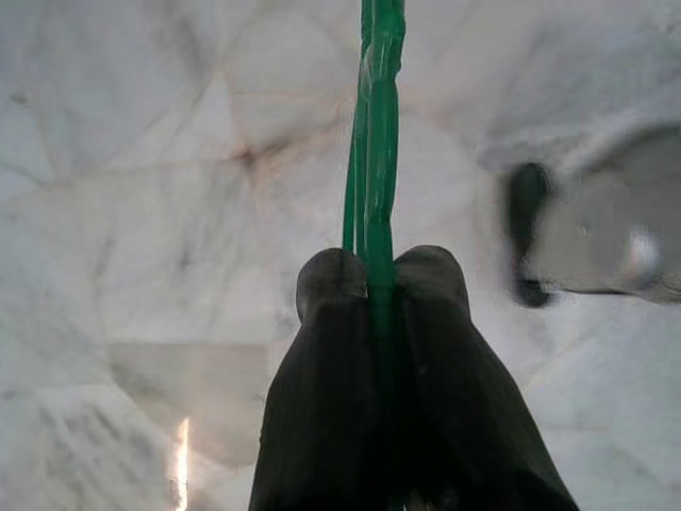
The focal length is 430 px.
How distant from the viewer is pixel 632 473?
582mm

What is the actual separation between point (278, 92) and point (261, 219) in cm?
19.1

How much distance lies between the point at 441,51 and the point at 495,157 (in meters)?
0.155

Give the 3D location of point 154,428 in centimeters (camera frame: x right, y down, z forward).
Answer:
(-34.5, 31.3, 78.4)

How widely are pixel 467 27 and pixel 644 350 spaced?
47.7 centimetres

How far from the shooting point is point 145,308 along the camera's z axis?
29.90 inches

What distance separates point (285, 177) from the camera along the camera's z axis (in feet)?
2.083

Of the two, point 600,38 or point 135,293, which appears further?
point 135,293

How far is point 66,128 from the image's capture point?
2.568 ft

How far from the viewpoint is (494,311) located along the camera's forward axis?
1.942 ft

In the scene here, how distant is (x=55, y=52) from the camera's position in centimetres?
78.5

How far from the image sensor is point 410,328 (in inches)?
2.69

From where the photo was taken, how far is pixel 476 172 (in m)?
0.581

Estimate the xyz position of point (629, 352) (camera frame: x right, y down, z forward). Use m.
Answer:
(0.379, 0.123, 0.557)

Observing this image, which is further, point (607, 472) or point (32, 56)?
point (32, 56)

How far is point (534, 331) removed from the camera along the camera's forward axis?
0.582 m

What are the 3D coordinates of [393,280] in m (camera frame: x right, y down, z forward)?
(0.010, 0.004, 0.084)

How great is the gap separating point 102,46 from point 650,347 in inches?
38.09

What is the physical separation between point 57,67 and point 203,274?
488mm

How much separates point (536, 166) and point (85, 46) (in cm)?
78.4
